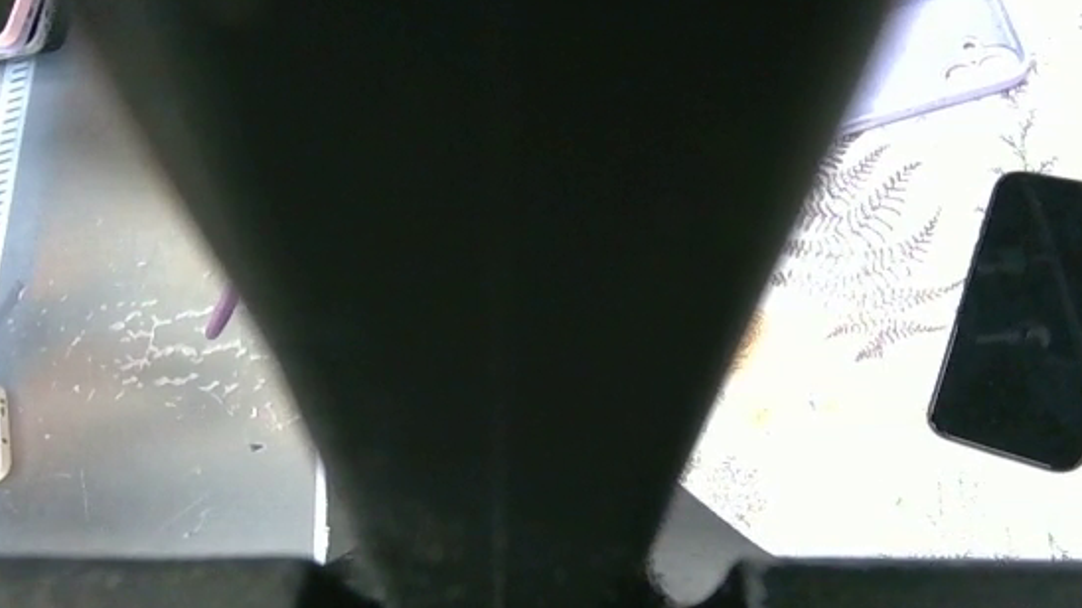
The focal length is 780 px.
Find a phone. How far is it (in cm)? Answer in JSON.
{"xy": [1035, 338], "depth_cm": 38.1}
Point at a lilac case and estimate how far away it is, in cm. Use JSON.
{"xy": [946, 48], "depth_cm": 43.9}
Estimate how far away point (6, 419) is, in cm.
60.2
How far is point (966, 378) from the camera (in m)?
0.387
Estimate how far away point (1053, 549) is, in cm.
36.1
